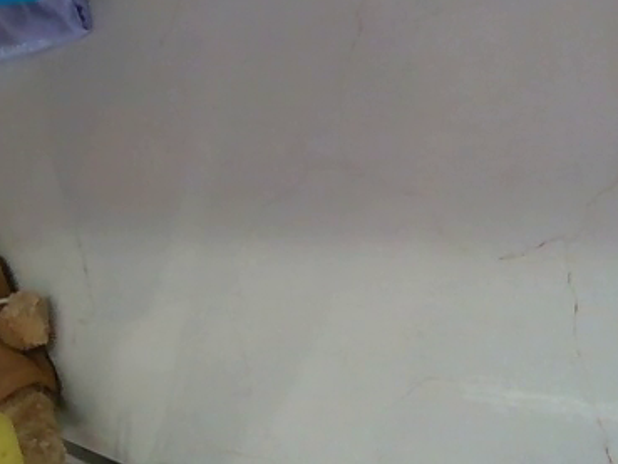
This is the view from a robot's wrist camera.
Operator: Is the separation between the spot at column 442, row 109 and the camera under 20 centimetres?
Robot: No.
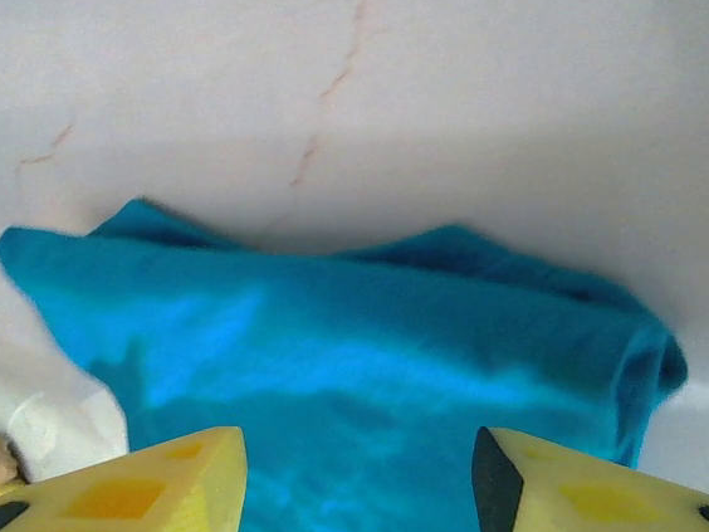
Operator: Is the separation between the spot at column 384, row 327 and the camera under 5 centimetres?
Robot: No.
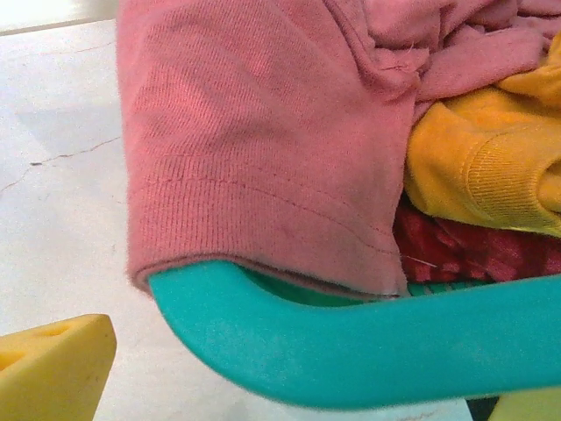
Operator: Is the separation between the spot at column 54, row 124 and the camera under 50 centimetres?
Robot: Yes.
